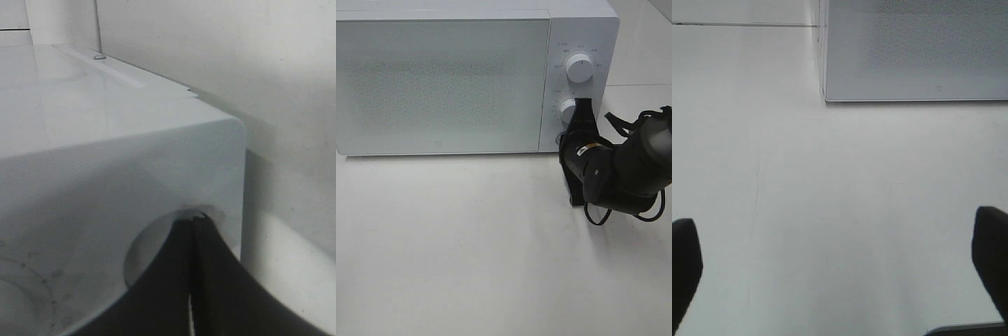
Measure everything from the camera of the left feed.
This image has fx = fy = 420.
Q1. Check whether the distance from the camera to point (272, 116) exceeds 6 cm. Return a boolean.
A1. true

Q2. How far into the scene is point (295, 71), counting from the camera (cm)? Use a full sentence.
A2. The distance between the lens and point (295, 71) is 13.4 cm.

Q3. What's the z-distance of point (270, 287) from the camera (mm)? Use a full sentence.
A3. Point (270, 287) appears at a camera distance of 168 mm.

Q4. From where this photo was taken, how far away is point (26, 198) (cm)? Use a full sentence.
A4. The estimated depth of point (26, 198) from the camera is 10.0 cm.

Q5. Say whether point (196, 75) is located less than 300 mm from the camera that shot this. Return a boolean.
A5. true

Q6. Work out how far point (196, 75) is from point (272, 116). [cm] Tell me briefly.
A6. Straight-line distance, point (196, 75) to point (272, 116): 5.5 cm.

